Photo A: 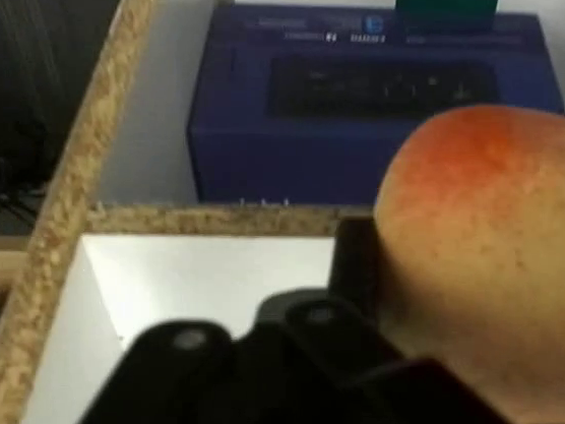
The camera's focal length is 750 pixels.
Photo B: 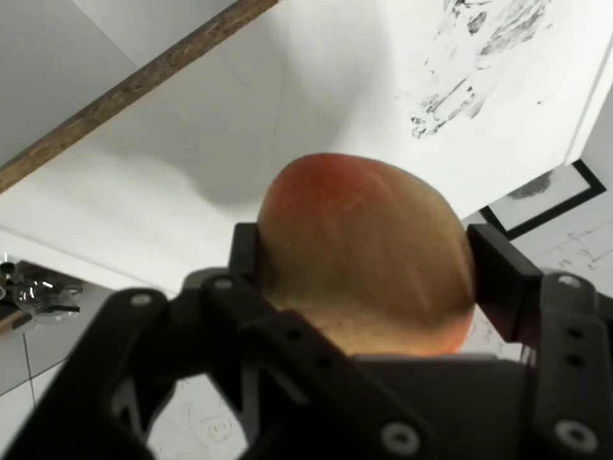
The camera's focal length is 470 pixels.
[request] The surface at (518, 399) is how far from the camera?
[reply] approx. 8.5 centimeters
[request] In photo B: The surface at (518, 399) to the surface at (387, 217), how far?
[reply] approx. 6.8 centimeters
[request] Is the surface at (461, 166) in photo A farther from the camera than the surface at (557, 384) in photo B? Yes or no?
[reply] yes
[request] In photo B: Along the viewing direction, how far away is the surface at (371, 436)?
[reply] approx. 6.7 centimeters
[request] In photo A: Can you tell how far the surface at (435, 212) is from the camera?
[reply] approx. 14.0 centimeters
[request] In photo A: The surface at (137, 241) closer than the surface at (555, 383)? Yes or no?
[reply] no
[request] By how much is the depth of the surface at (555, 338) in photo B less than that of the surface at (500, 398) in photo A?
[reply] 3.4 centimeters
